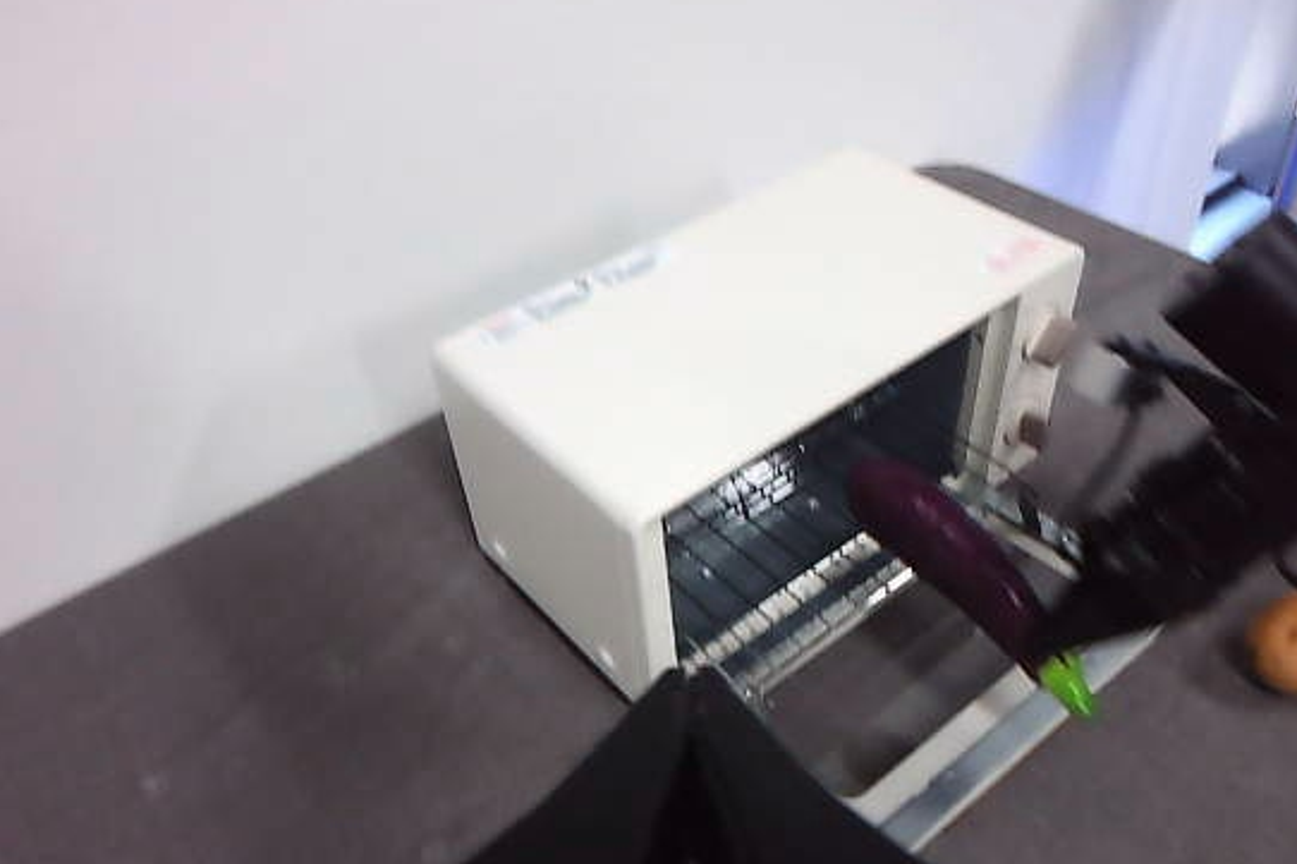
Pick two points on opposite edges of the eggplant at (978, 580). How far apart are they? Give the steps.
Real size ≈ 3.6 cm
Endpoints: (957, 605), (1003, 553)
Apparent size = √((1003 - 957)² + (605 - 553)²) = 69 px
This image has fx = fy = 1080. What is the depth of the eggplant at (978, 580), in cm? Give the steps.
Distance = focal length × real size / apparent size = 1080 × 3.6 / 69 = 56.3 cm
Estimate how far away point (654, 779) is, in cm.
10.0
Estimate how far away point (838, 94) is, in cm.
104.5
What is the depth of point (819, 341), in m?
0.623
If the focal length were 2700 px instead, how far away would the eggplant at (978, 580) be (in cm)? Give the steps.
Distance = focal length × real size / apparent size = 2700 × 3.6 / 69 = 140.9 cm
